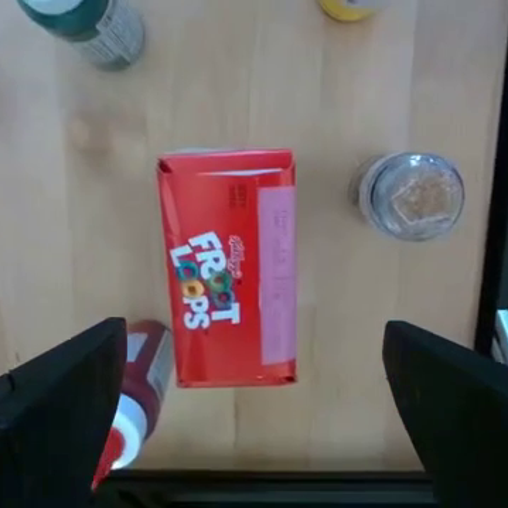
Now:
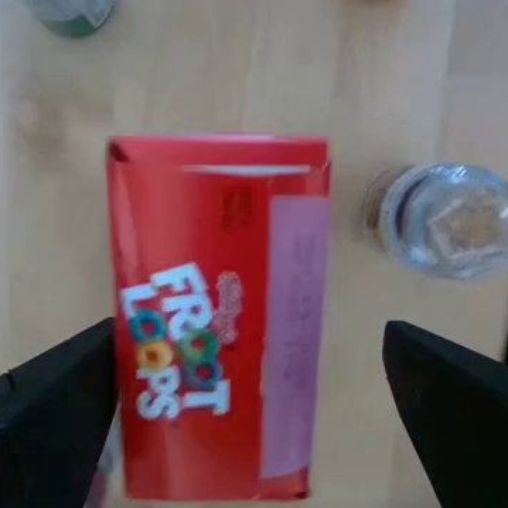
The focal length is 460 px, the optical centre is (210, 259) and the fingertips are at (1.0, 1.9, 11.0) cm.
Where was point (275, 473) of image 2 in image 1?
[271, 362]
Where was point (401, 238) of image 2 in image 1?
[375, 211]
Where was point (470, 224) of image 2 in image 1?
[422, 198]
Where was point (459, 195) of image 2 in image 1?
[413, 177]
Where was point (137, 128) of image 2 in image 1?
[166, 138]
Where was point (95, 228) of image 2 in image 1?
[138, 217]
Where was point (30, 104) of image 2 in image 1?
[84, 125]
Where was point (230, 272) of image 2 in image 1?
[234, 236]
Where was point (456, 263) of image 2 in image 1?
[415, 228]
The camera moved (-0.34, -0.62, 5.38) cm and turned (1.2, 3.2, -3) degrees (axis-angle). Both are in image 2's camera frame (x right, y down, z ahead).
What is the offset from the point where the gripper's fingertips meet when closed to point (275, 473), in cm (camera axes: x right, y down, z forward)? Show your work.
In image 1: (271, 362)
Lens distortion: small
Without the rotation = (271, 362) rotated by (-1.2, -3.2, 3) degrees = (240, 374)
Shift in y = 374 - 473 = -99 px
Pixels from centre = 374 - 259 = 115 px
Depth = (focal length * move down - pixels from centre * move ahead) / shift = (460 * (-0.62) - 115 * 5.38) / (-99) = (-285.2 - 618.7) / (-99) = -903.9 / (-99) = 9.1 cm
Right of the camera = (x - centre x) * depth / focal length = (275 - 210) * 9.1 / 460 = 1.3 cm
Down from the camera = (y - centre y) * depth / focal length = (473 - 259) * 9.1 / 460 = 4.2 cm
From the fingertips = (right, down, depth) - fingertips = (1.3, 4.2, 9.1) - (1.0, 1.9, 11.0) = (0.3, 2.3, -1.9) cm
Would the fingertips close on that exact spot? maybe
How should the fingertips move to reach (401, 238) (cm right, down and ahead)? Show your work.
In image 1: (375, 211)
Lens distortion: small
Without the rotation = (375, 211) rotated by (-1.2, -3.2, 3) degrees = (348, 229)
Shift in x = 348 - 401 = -53 px
Pixels from centre = 348 - 210 = 138 px
Depth = (focal length * move right - pixels from centre * move ahead) / shift = (460 * (-0.34) - 138 * 5.38) / (-53) = (-156.4 - 742.44) / (-53) = -898.84 / (-53) = 17.0 cm
Right of the camera = (x - centre x) * depth / focal length = (401 - 210) * 17.0 / 460 = 7.1 cm
Down from the camera = (y - centre y) * depth / focal length = (238 - 259) * 17.0 / 460 = -0.8 cm
From the fingertips = (right, down, depth) - fingertips = (7.1, -0.8, 17.0) - (1.0, 1.9, 11.0) = (6.1, -2.7, 6.0) cm
Would the fingertips close on that exact spot? no
